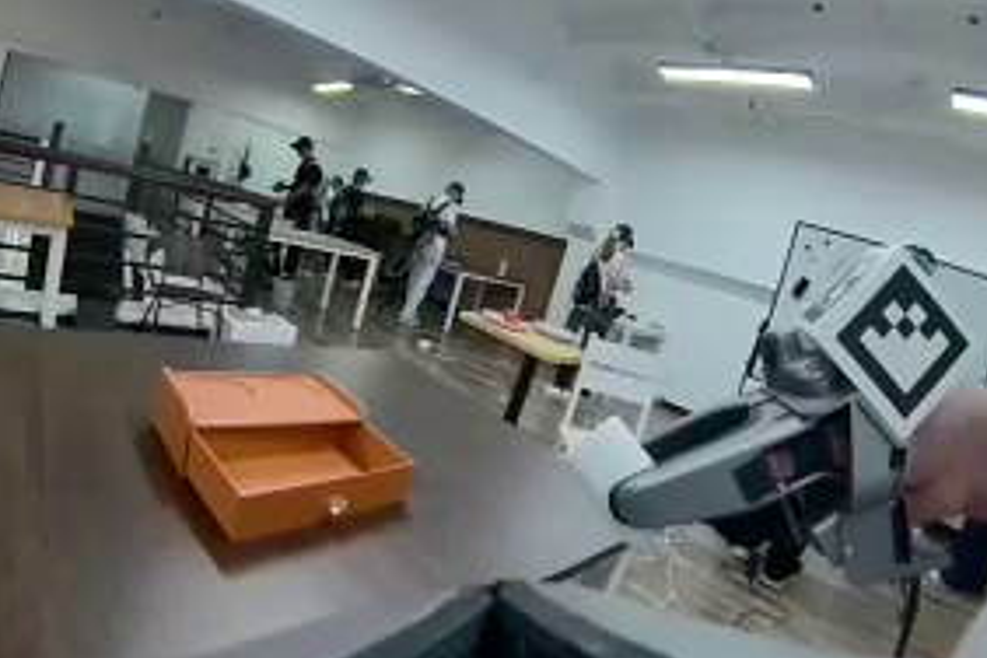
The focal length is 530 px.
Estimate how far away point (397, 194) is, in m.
5.723
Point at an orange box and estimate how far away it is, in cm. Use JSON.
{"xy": [278, 453], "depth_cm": 66.4}
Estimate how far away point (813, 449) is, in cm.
22.5
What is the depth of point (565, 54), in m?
4.955
